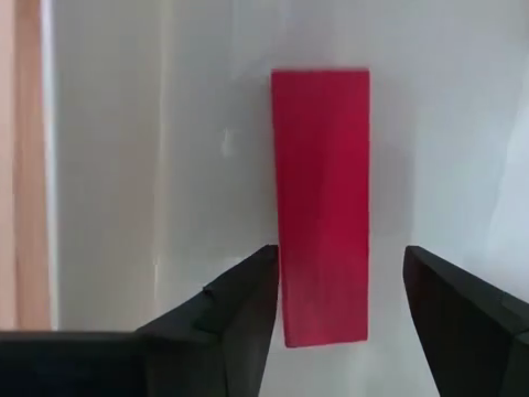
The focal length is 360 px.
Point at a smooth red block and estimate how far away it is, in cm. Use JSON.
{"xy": [319, 97], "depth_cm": 10.3}
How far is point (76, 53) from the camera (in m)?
0.109
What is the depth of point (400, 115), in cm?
12.9
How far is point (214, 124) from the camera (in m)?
0.120
